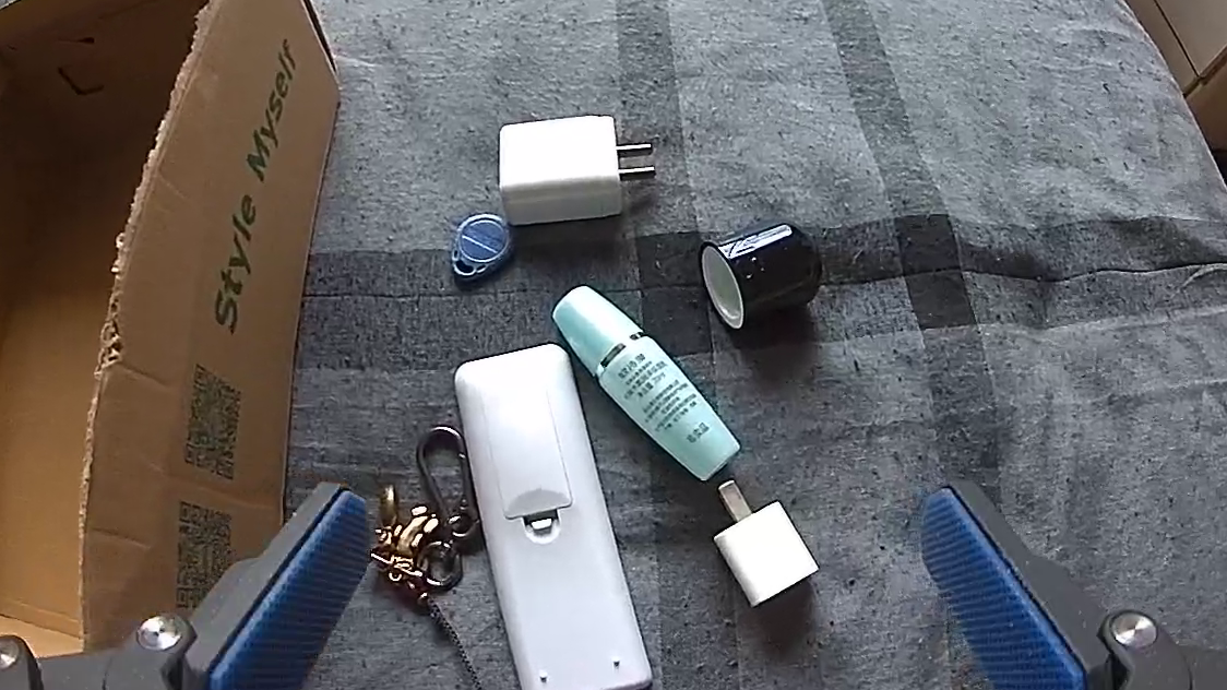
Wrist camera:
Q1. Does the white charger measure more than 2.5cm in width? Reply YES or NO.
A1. YES

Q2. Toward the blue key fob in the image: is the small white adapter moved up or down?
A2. up

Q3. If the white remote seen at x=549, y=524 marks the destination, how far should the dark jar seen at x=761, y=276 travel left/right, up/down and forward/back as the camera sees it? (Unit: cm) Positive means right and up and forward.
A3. [-7.7, -8.7, -2.4]

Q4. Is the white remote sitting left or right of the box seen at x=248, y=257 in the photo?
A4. right

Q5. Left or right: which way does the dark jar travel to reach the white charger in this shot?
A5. left

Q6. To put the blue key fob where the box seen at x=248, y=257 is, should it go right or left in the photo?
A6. left

